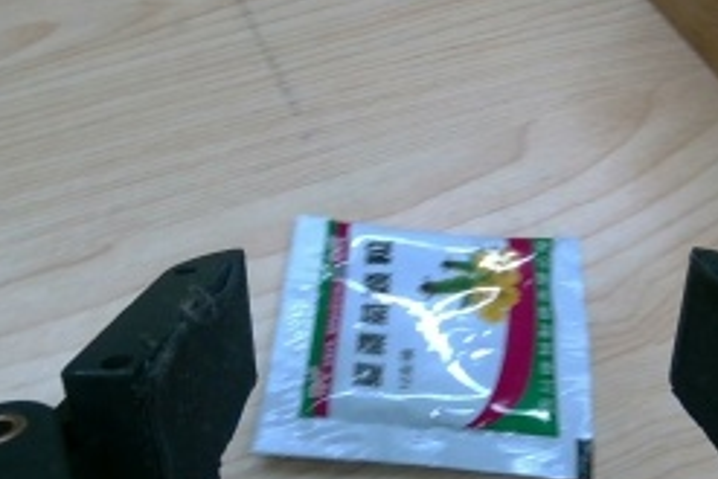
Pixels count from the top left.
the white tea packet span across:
8 cm.
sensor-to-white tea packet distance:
16 cm.
